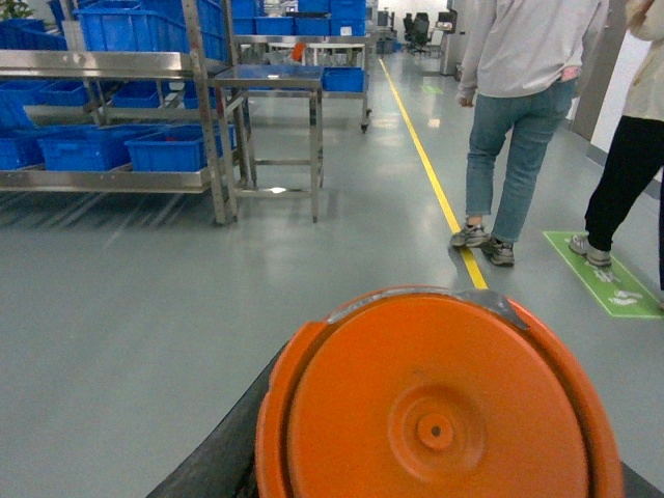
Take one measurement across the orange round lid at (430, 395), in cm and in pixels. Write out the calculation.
Actual size: about 4.8 cm
Endpoints: (269, 395), (568, 395)
Size in pixels = 568 - 269 = 299 px
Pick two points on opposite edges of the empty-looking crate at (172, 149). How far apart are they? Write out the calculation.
Actual size: about 35.1 cm
Endpoints: (131, 155), (203, 146)
Size in pixels = sqrt((203 - 131)^2 + (155 - 146)^2) = 73 px
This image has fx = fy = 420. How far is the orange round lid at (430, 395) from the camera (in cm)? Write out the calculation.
Distance = focal length * actual size / size in pixels = 420 * 4.8 / 299 = 6.7 cm
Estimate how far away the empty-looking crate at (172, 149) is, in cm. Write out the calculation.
Distance = focal length * actual size / size in pixels = 420 * 35.1 / 73 = 201.9 cm
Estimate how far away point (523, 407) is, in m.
0.07
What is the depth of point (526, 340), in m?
0.07
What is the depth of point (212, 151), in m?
2.14
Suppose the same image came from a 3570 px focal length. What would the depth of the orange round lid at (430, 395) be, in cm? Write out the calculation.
Distance = focal length * actual size / size in pixels = 3570 * 4.8 / 299 = 57.3 cm
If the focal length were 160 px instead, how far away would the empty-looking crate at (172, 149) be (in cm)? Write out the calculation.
Distance = focal length * actual size / size in pixels = 160 * 35.1 / 73 = 76.9 cm
